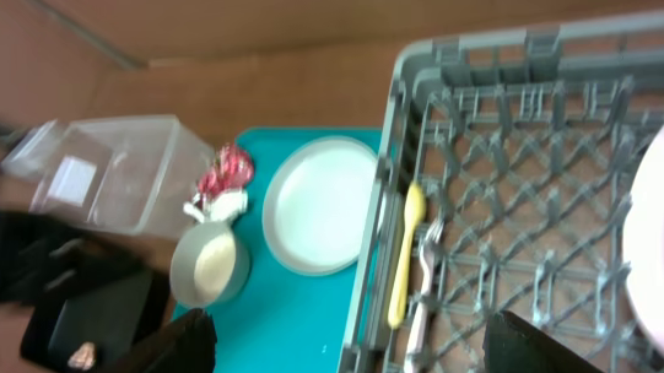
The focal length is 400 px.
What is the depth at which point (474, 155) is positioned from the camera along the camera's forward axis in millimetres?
456

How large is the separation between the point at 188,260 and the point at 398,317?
331mm

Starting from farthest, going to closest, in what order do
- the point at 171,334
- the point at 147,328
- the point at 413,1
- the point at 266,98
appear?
the point at 266,98, the point at 147,328, the point at 413,1, the point at 171,334

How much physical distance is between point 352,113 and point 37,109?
0.741 meters

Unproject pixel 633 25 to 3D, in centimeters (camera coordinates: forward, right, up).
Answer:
(33.8, 26.8, 14.3)

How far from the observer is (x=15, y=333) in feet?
2.548

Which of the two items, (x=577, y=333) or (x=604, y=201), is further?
(x=604, y=201)

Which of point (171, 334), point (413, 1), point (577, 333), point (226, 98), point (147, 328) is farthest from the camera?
point (226, 98)

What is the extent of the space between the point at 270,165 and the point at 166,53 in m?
0.428

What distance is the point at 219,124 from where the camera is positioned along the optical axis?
71.7 centimetres

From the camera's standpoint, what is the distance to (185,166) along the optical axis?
62.0cm

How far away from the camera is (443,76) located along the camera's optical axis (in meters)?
0.463

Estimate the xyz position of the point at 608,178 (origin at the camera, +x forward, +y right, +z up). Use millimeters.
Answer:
(381, 274, 8)

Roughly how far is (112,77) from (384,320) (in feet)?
2.944

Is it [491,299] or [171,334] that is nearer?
[171,334]

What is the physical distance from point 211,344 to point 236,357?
47.5 cm

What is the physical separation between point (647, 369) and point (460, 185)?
0.235m

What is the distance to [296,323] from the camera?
501mm

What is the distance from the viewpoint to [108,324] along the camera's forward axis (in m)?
0.660

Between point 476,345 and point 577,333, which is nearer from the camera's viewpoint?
point 577,333

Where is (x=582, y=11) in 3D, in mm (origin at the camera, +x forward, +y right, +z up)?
(462, 302, 211)

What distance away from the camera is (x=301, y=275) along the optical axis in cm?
52.2

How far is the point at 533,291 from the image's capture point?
38.0cm
